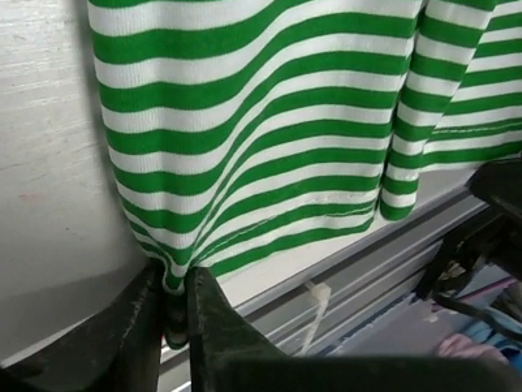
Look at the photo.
<question>How far away does the striped fabric at pixel [267, 72] sit from the point where this was shot? Measure in m. Just the number.</question>
<answer>0.122</answer>
<question>i need the depth for pixel [493, 251]
Measure in m. Just the number.</question>
<answer>0.417</answer>
<question>For this image, determine the depth of pixel [302, 303]. Measure in m. Just the number.</question>
<answer>0.258</answer>
